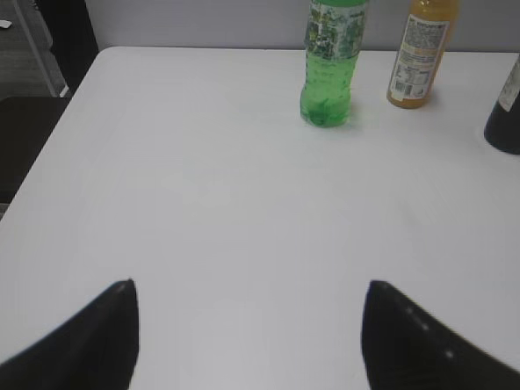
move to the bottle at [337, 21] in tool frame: Right by 9.6cm, up by 8.7cm, forward by 39.3cm
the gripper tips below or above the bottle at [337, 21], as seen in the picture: Below
